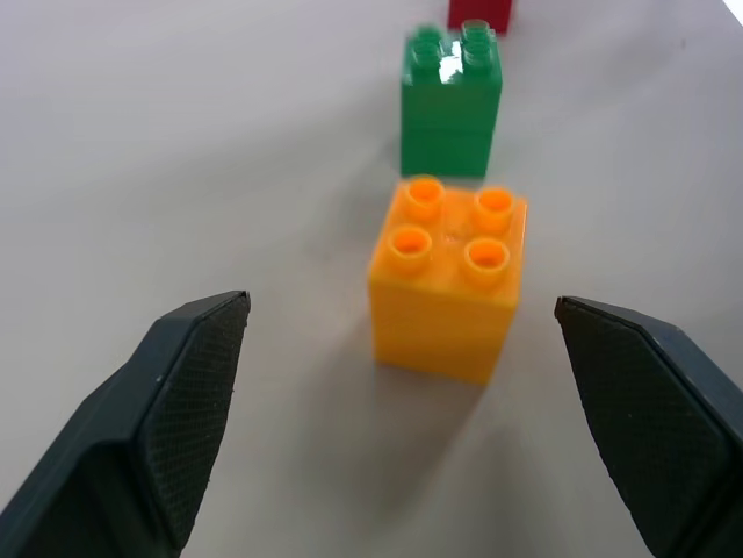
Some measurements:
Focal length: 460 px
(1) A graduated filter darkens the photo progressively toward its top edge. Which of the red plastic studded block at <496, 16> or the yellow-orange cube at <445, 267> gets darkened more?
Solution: the red plastic studded block
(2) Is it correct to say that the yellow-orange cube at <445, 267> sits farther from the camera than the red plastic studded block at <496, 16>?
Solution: no
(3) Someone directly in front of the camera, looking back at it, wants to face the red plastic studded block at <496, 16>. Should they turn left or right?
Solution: left
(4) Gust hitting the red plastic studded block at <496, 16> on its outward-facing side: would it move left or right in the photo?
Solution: left
